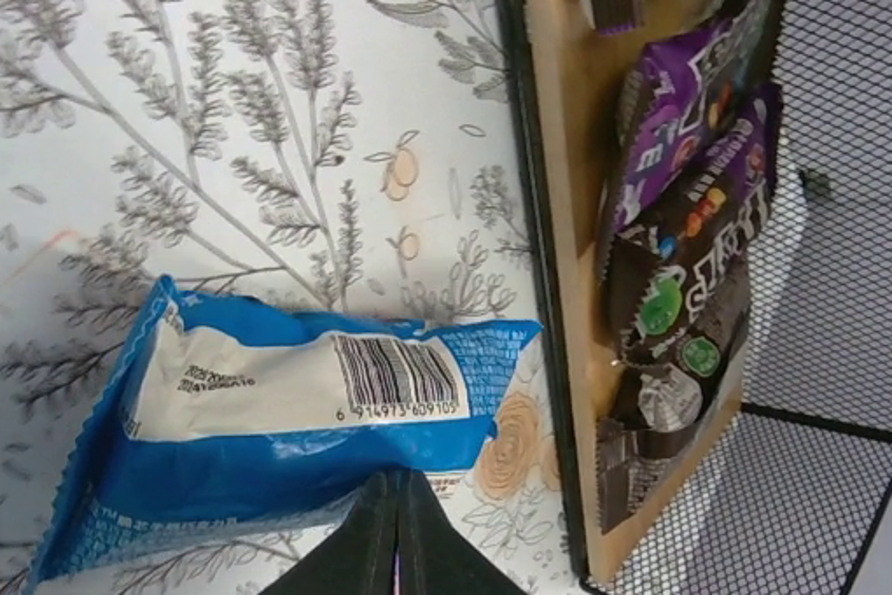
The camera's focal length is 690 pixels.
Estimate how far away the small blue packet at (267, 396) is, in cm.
13.9
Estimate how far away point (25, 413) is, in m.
0.123
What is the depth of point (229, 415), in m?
0.130
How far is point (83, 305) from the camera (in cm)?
12.6
